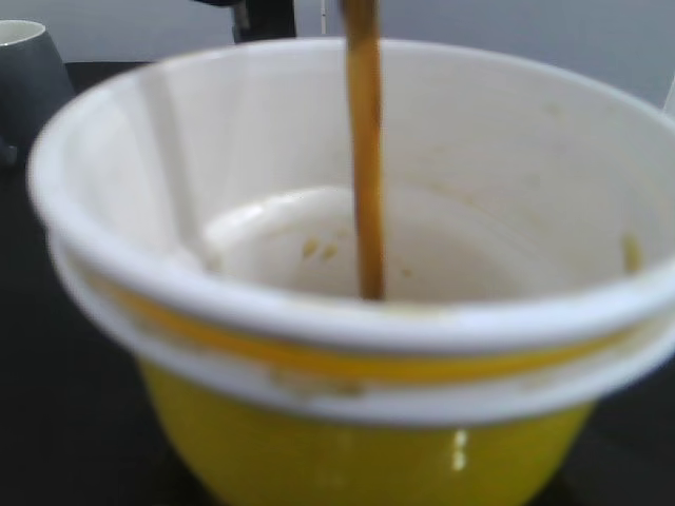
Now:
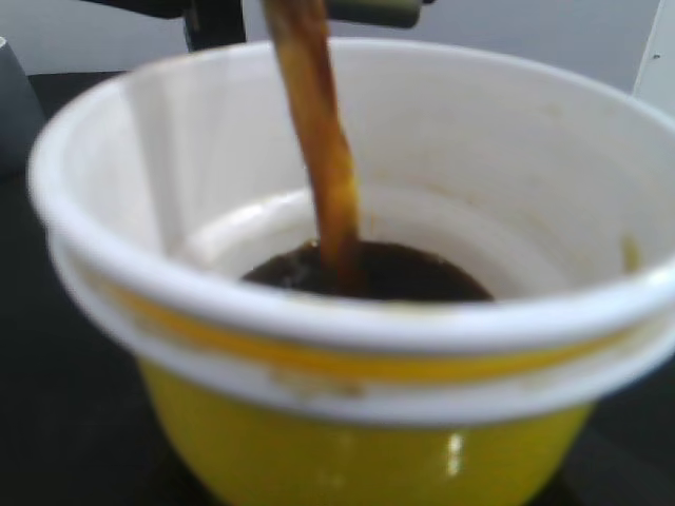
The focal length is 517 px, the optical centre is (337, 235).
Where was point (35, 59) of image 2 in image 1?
[68, 47]
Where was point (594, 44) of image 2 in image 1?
[630, 47]
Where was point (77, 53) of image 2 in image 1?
[109, 42]
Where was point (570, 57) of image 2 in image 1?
[604, 59]
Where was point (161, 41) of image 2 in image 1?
[192, 32]
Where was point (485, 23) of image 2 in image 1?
[519, 22]
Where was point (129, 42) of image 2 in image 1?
[160, 33]
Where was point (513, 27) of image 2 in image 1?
[547, 27]
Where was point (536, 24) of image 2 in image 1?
[571, 25]
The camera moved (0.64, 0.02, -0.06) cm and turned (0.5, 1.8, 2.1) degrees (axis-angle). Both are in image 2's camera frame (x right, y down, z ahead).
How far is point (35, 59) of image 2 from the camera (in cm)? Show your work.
Match in image 1: (68, 47)
Lens distortion: small
Corrected for the turn = (68, 47) rotated by (-0.5, -1.8, -2.1) degrees = (41, 59)
Shift in x = 41 - 35 = 6 px, too small to triangulate
Depth ≈ 56.6 cm
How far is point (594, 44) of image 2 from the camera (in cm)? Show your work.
Match in image 1: (630, 47)
Lens distortion: small
Corrected for the turn = (630, 47) rotated by (-0.5, -1.8, -2.1) degrees = (601, 45)
Shift in x = 601 - 594 = 7 px, too small to triangulate
Depth ≈ 52.7 cm
